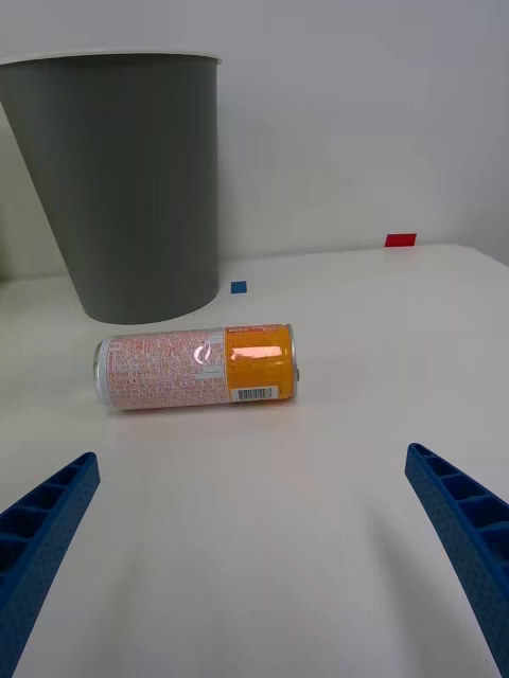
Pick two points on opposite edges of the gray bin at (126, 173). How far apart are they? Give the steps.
Actual span: about 23.2 cm
Edges: (109, 54), (109, 321)
Apparent span = 321 - 54 = 267 px
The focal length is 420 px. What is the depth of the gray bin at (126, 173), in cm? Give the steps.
Distance from the camera = focal length * actual span / apparent span = 420 * 23.2 / 267 = 36.5 cm
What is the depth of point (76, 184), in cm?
34.8
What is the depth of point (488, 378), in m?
0.307
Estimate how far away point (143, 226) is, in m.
0.372
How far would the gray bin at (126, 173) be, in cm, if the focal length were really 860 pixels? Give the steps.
Distance from the camera = focal length * actual span / apparent span = 860 * 23.2 / 267 = 74.7 cm
